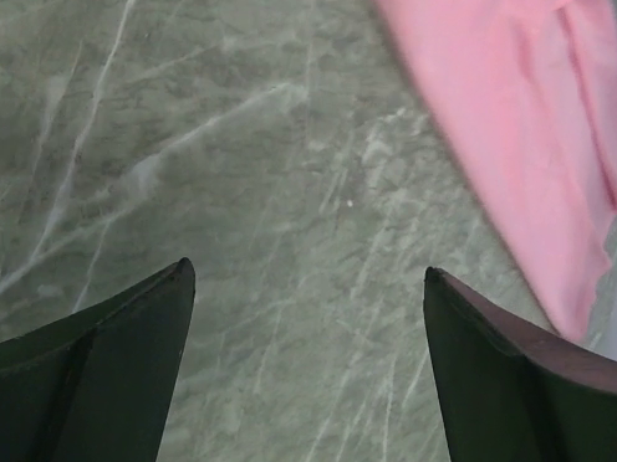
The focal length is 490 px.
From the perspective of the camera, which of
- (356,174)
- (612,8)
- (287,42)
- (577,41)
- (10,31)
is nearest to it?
(10,31)

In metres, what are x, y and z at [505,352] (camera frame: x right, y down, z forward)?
(0.034, 0.021, 0.083)

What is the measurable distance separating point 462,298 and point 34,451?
0.288 ft

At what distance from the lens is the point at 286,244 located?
253 mm

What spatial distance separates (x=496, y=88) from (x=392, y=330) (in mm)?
194

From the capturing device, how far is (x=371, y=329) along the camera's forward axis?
12.42 inches

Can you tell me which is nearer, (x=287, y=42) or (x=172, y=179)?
(x=172, y=179)

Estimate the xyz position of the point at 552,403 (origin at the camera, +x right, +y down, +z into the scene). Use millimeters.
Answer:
(33, 23, 64)

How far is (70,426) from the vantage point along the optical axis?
3.25 inches

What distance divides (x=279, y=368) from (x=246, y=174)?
0.362 ft

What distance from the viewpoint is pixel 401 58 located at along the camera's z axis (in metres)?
0.281

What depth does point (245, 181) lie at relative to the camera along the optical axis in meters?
0.228

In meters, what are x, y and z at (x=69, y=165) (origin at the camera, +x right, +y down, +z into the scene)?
(-0.086, -0.024, 0.178)

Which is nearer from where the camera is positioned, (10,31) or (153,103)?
(10,31)

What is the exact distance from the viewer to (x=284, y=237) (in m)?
0.251

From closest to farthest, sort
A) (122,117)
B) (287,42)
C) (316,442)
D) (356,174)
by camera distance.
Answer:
(122,117)
(287,42)
(356,174)
(316,442)

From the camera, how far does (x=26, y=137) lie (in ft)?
0.548

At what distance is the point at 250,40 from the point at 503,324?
17.0 cm

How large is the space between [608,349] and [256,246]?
70.5cm

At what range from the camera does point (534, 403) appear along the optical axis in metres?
0.070

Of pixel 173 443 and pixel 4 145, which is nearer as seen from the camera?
pixel 4 145

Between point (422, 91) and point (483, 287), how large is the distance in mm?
189

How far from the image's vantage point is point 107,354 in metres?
0.095
